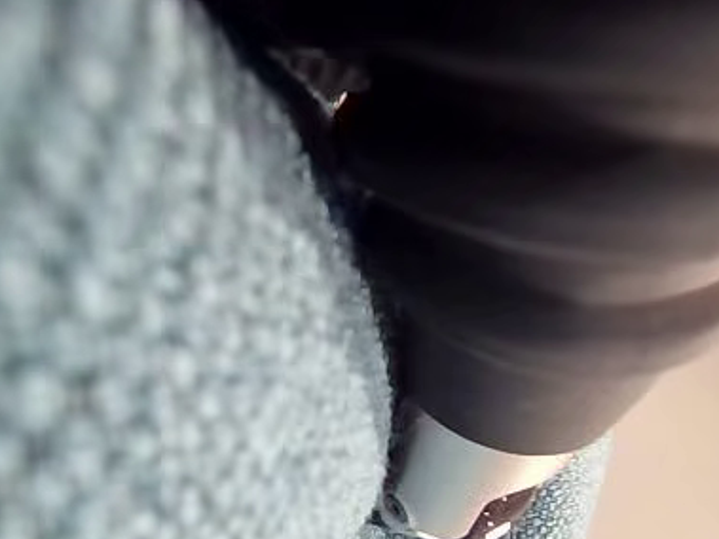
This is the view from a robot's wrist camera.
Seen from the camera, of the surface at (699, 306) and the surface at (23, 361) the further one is the surface at (699, 306).
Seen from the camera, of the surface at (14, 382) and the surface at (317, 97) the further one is the surface at (317, 97).
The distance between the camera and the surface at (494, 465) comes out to 8.2 cm.
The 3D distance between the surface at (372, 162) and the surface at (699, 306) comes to 4.0 cm.
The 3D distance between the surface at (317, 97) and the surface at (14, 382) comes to 4.6 cm.
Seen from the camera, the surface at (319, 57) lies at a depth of 6.7 cm.
